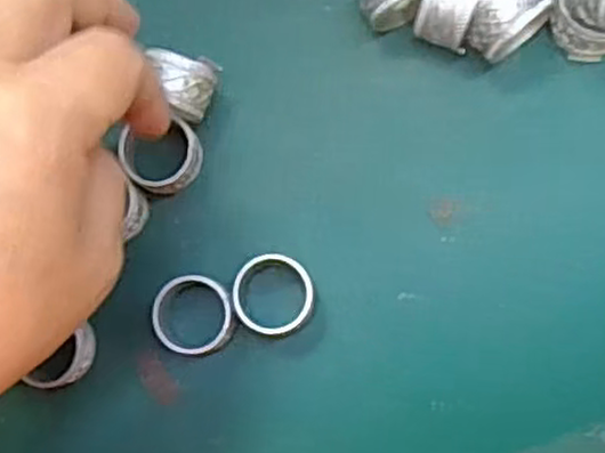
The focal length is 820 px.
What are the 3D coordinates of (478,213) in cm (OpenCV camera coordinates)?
(6.1, -0.4, 29.5)

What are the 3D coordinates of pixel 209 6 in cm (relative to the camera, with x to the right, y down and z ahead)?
(-3.5, -8.3, 31.3)

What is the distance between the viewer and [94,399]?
11.62 inches

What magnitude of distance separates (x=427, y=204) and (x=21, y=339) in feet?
0.516

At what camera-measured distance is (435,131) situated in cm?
29.7

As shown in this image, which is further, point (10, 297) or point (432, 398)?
point (432, 398)

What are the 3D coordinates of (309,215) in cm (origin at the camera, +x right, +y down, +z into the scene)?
(0.2, -0.4, 29.4)

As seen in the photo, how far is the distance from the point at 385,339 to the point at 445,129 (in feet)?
0.251

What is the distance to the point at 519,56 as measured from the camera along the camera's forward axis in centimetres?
30.0

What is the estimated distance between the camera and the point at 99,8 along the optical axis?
22.9 cm

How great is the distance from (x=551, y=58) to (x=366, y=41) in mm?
64

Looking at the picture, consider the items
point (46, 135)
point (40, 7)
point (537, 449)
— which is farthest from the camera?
point (537, 449)

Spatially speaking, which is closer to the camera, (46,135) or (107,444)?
(46,135)

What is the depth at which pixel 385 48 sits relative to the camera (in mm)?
303

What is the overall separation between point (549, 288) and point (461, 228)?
3.6 centimetres

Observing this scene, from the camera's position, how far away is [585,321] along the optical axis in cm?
29.0

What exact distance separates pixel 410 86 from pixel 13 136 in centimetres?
16.2

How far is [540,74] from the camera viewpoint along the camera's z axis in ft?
0.980

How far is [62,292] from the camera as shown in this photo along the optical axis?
19.4cm

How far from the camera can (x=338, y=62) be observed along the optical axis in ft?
0.996

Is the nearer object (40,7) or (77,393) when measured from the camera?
(40,7)

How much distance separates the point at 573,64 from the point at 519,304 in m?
0.085

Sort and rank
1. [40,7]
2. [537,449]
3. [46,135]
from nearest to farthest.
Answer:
[46,135] → [40,7] → [537,449]
